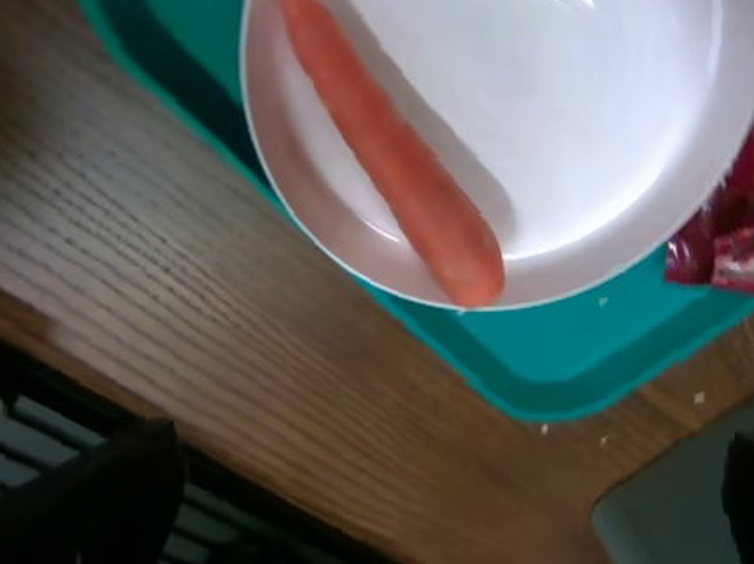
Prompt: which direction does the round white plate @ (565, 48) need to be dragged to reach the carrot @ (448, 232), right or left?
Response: left

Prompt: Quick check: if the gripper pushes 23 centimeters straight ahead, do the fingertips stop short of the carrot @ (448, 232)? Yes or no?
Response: No

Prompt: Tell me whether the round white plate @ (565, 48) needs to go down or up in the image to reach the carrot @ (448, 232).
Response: down

